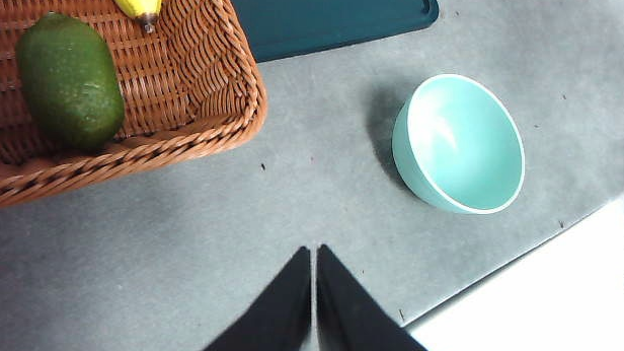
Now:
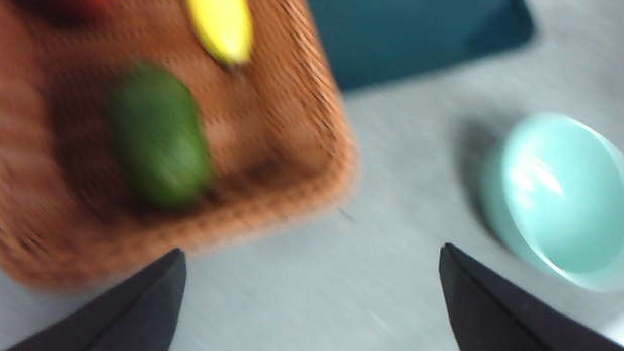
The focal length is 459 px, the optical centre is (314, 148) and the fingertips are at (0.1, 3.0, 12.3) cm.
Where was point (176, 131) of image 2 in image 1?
[88, 73]
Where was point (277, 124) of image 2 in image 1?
[189, 75]
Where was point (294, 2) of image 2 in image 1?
out of view
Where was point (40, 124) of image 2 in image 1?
out of view
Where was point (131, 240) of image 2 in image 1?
[41, 176]
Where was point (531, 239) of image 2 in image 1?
[434, 181]
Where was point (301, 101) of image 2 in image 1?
[213, 51]
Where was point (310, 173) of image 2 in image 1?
[221, 117]
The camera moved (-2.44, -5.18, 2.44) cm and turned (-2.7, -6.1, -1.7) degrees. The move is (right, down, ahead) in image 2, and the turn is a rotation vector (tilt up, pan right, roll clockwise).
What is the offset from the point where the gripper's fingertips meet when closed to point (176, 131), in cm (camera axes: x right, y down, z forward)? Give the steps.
Same point in image 1: (88, 73)
Lens distortion: small
With the camera's turn undone = (88, 73) rotated by (2.7, 6.1, 1.7) degrees = (147, 49)
Parallax in y = 49 - 131 = -82 px
Pixels from centre = 49 - 148 = -99 px
Depth = (focal length * move down - pixels from centre * move ahead) / parallax = (459 * (-5.18) - (-99) * 2.44) / (-82) = (-2377.62 - (-241.56)) / (-82) = -2136.06 / (-82) = 26.0 cm
Right of the camera = (x - centre x) * depth / focal length = (176 - 314) * 26.0 / 459 = -7.8 cm
Down from the camera = (y - centre y) * depth / focal length = (131 - 148) * 26.0 / 459 = -1.0 cm
From the fingertips = (right, down, depth) - fingertips = (-7.8, -1.0, 26.0) - (0.1, 3.0, 12.3) = (-7.9, -4.0, 13.7) cm
Between the fingers? no
